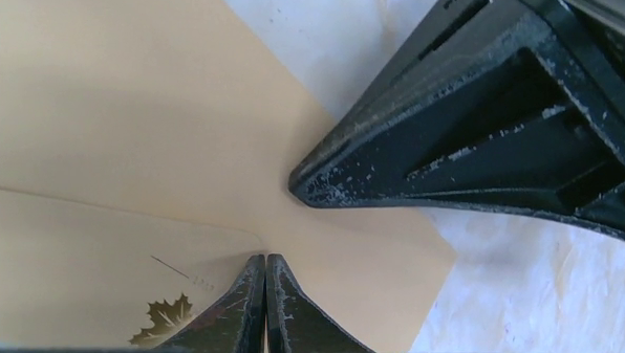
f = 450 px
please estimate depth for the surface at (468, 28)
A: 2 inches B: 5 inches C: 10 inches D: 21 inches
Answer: B: 5 inches
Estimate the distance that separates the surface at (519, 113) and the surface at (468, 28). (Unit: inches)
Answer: 1 inch
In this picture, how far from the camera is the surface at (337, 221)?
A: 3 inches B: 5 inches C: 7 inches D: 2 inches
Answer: C: 7 inches
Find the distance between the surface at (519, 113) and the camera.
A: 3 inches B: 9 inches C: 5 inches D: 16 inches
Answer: C: 5 inches
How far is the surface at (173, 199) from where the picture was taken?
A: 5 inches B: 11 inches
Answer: A: 5 inches
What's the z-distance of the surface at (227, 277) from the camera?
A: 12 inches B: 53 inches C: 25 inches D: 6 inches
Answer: D: 6 inches
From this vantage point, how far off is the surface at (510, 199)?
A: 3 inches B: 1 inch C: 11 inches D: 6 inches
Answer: D: 6 inches
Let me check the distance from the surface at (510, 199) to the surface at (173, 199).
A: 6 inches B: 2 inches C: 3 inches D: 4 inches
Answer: D: 4 inches
